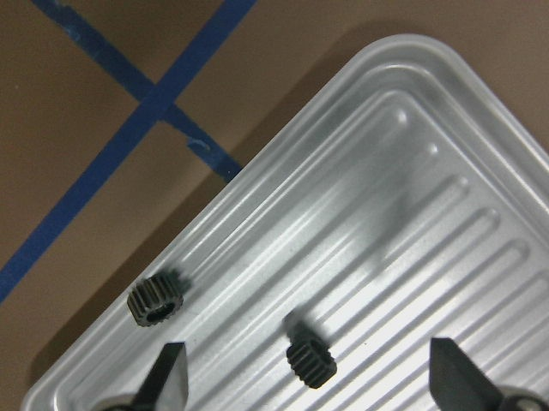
How much farther forward along the tool axis is the ribbed metal tray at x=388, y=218 than the fingertips? Tell me briefly. -> 1.8 cm or so.
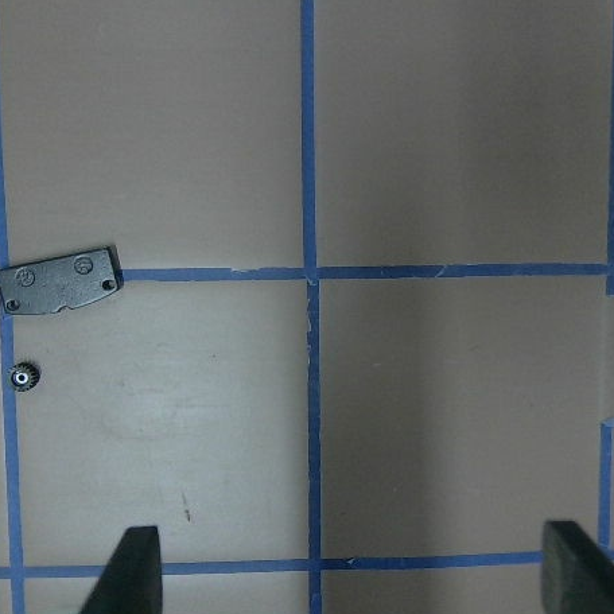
How much farther forward along the tool axis is the small black toothed bearing gear than the fingertips? Tell me briefly. -> 32.5 cm or so.
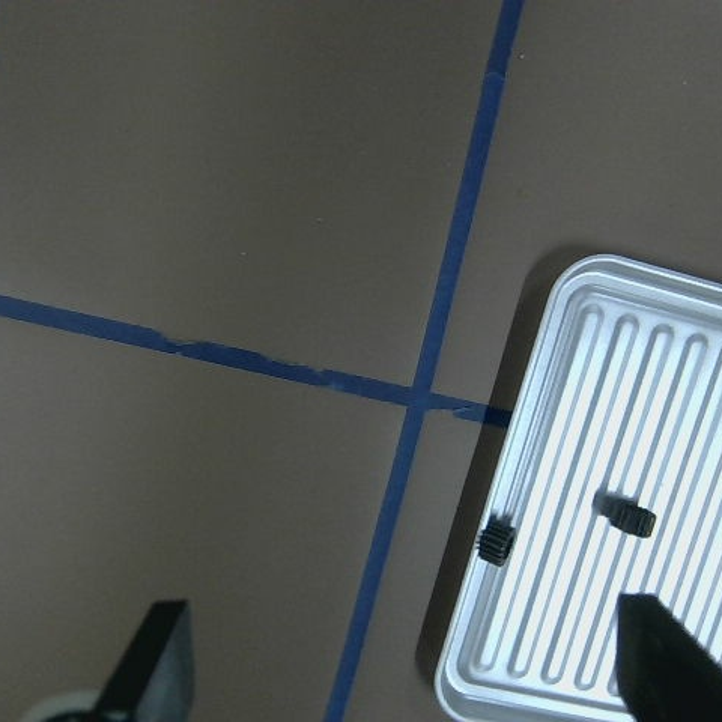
How much farther forward along the tool axis is the ribbed metal tray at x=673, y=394 than the fingertips? Tell me briefly. -> 21.2 cm or so.
